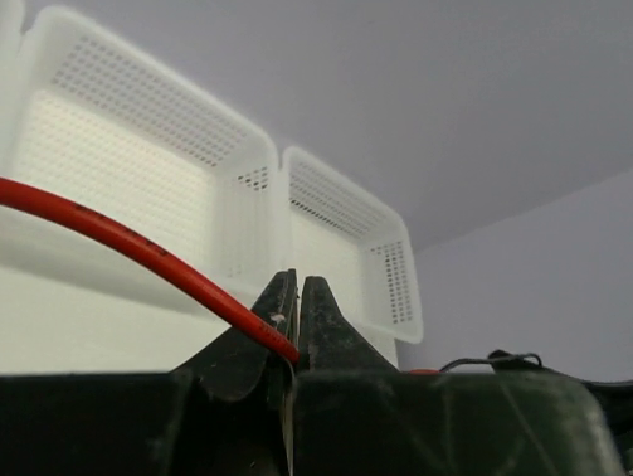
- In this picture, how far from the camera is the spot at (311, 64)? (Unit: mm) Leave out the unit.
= 632
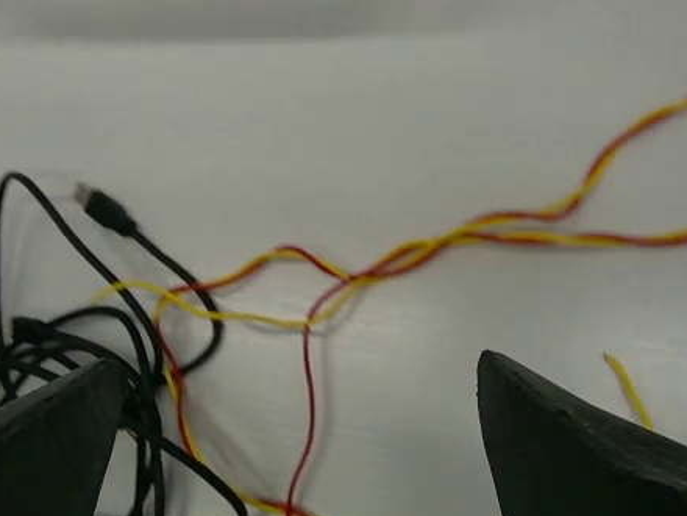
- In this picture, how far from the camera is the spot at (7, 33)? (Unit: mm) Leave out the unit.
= 437
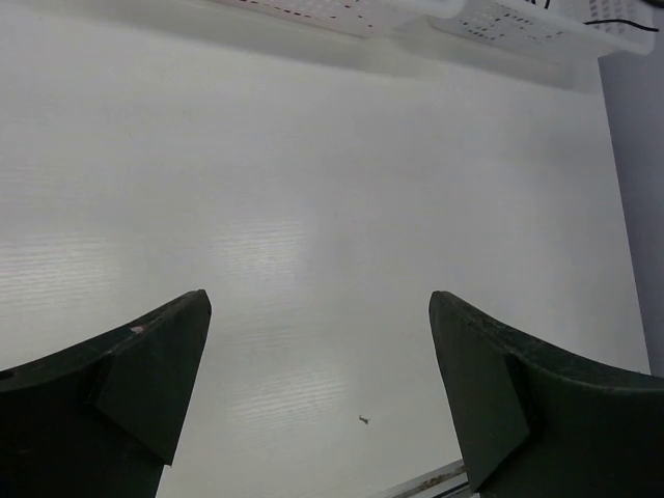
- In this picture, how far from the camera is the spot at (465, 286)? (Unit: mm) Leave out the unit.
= 468
